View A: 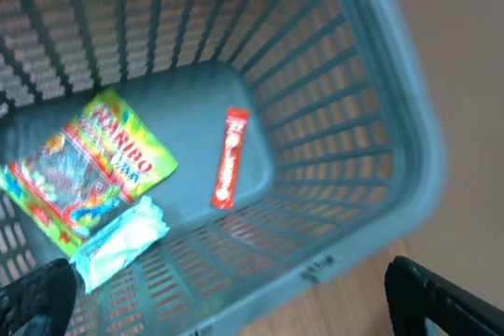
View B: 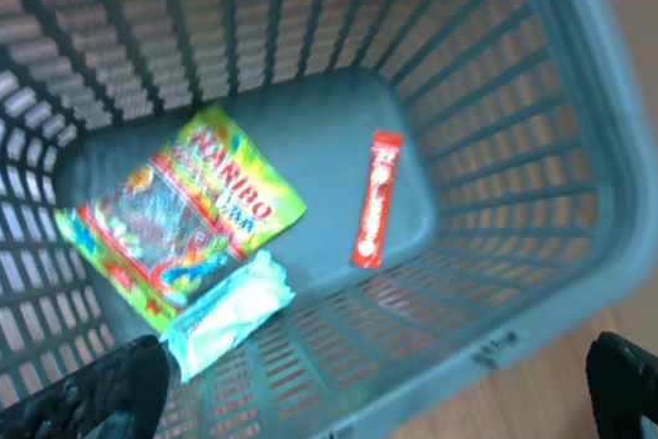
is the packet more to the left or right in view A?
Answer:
left
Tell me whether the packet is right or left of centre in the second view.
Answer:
left
